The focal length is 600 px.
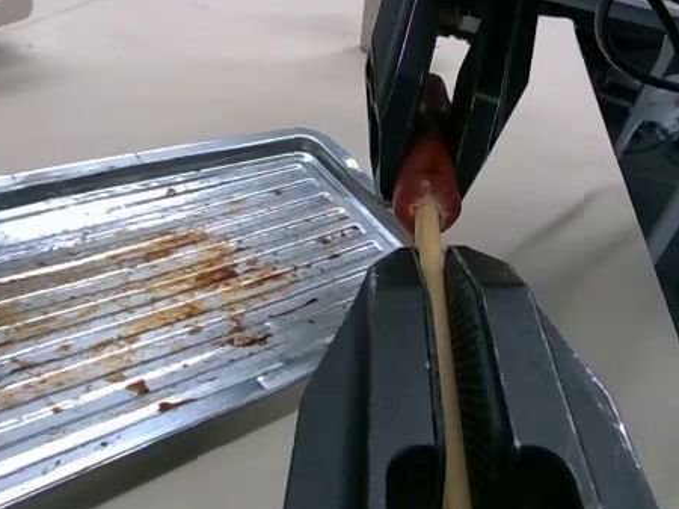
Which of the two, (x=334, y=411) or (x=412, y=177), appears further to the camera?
(x=412, y=177)

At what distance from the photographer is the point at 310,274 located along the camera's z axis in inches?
9.73

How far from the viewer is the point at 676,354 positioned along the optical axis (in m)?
0.256

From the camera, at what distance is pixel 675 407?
0.760 feet

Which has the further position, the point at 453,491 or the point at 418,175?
the point at 418,175

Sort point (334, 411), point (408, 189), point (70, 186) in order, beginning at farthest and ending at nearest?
point (70, 186), point (408, 189), point (334, 411)

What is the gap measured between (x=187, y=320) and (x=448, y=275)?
144mm

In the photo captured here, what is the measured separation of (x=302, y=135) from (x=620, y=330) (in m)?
0.188

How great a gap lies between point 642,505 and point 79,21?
49.2 cm

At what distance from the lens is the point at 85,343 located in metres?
0.201

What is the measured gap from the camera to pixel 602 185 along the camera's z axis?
376mm

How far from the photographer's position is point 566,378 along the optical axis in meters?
0.066

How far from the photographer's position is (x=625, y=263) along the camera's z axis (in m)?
0.309

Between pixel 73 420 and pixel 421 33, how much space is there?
0.479ft

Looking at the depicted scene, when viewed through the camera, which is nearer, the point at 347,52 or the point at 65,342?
the point at 65,342

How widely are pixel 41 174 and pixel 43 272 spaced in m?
0.053

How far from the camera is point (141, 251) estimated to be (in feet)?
0.791

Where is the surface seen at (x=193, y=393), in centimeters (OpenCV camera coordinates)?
(-4.5, 4.3, 19.1)

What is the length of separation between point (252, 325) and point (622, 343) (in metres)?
0.162

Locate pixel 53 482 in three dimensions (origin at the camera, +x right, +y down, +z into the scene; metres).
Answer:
(-0.074, 0.060, 0.163)

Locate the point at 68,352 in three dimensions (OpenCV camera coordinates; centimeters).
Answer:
(-8.6, 3.1, 19.7)

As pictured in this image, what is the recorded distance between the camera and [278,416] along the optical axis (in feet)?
0.643

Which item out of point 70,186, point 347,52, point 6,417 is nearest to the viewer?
point 6,417
